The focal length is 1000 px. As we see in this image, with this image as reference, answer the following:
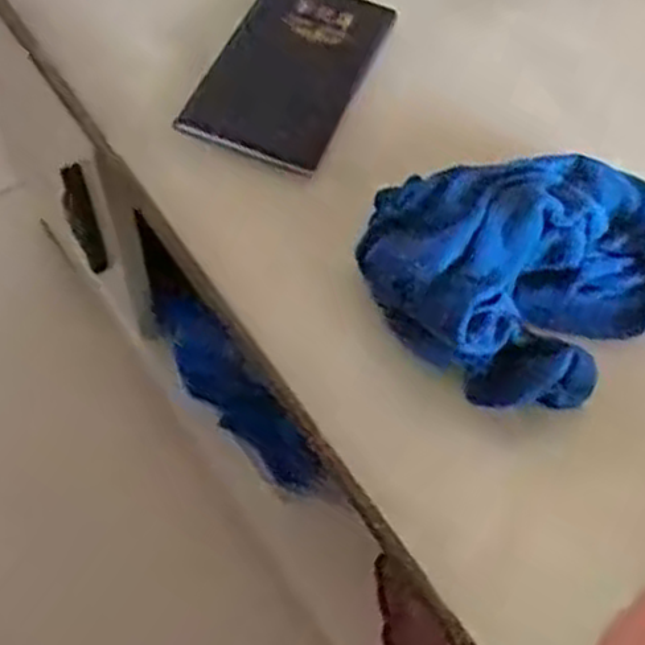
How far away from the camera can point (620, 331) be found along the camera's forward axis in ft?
1.529

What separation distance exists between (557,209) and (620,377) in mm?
84

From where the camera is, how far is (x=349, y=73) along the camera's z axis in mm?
559

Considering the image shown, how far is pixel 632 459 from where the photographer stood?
448 millimetres

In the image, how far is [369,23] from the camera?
0.570m

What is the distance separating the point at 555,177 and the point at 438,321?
0.106m

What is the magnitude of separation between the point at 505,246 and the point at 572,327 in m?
0.051

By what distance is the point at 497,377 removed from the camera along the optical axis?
440mm

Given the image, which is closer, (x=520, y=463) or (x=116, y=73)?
(x=520, y=463)

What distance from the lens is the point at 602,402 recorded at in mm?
454

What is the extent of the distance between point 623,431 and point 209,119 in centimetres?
26.6

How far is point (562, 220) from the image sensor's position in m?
0.462

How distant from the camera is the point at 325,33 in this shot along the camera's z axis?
1.841 ft

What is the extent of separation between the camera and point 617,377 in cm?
45.8

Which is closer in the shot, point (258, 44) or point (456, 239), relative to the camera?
point (456, 239)

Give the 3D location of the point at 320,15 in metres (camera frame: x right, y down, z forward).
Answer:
(-0.001, -0.174, 0.564)

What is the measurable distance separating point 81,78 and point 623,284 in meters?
0.311

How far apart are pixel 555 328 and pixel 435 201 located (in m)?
0.082

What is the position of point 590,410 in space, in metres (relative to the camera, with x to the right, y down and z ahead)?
(0.123, 0.040, 0.452)

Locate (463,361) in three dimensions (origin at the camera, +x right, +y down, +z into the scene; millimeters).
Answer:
(62, 17, 434)

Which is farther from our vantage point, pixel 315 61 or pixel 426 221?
pixel 315 61
